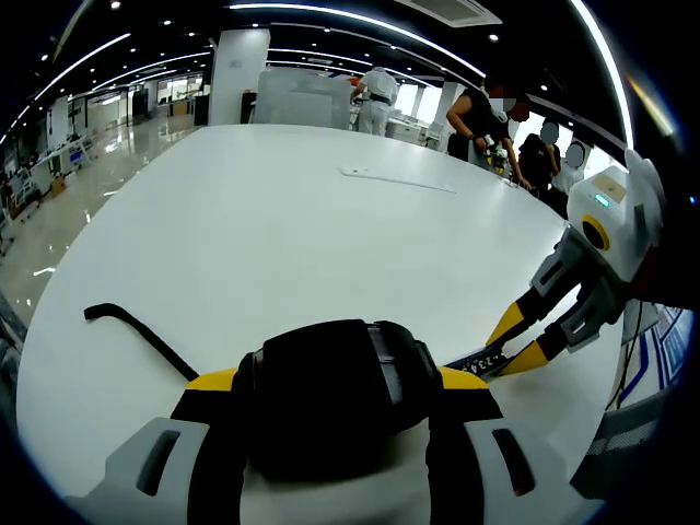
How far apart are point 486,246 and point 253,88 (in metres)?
4.698

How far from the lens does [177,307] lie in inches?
5.87

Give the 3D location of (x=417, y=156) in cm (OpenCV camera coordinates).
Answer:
(27.4, -42.8, 78.3)

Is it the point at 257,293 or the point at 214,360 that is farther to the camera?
the point at 257,293

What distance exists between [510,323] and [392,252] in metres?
0.151

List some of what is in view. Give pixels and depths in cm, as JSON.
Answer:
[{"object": "tape measure case", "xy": [328, 405], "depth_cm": 6.4}]

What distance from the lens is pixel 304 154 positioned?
19.61 inches

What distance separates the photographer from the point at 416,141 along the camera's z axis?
3103 mm

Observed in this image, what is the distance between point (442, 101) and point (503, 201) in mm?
5872

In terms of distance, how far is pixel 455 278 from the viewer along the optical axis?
25.2 centimetres

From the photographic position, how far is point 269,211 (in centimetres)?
27.6

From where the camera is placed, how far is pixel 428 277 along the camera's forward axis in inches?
9.56

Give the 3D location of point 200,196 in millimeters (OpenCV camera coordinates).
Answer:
(-211, -106, 279)

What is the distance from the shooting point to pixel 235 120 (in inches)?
131.63

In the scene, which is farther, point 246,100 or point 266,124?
point 246,100

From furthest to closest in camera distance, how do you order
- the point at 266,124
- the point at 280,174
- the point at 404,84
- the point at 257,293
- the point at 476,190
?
1. the point at 404,84
2. the point at 266,124
3. the point at 476,190
4. the point at 280,174
5. the point at 257,293

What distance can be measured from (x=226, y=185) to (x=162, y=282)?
8.33 inches

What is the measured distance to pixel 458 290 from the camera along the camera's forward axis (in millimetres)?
237
